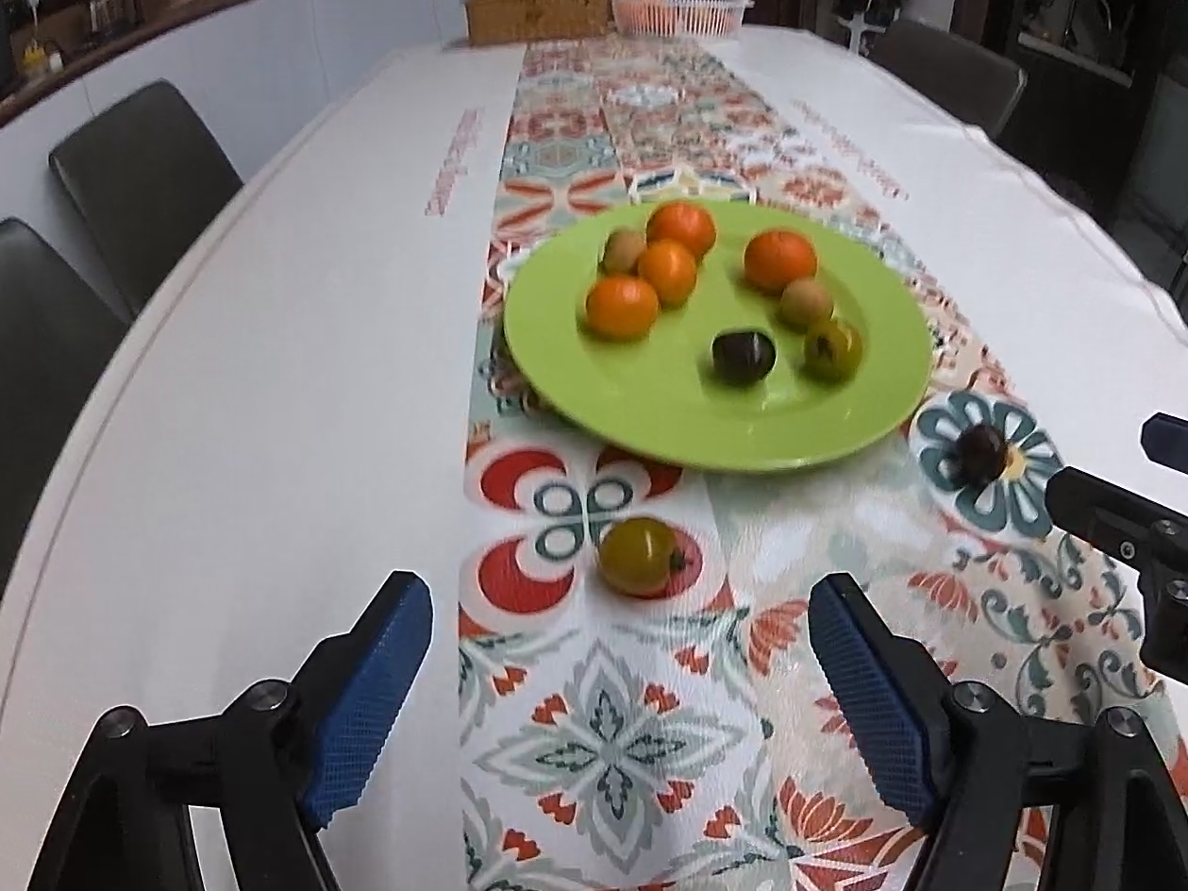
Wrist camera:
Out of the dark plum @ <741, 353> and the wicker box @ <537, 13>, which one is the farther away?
the wicker box
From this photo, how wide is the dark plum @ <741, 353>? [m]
0.029 m
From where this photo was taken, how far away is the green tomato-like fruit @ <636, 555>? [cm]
19.3 cm
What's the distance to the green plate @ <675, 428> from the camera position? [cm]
23.8 cm
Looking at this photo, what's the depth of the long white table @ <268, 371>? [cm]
29.5 cm
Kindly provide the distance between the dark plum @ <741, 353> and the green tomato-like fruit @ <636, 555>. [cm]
11.0 cm
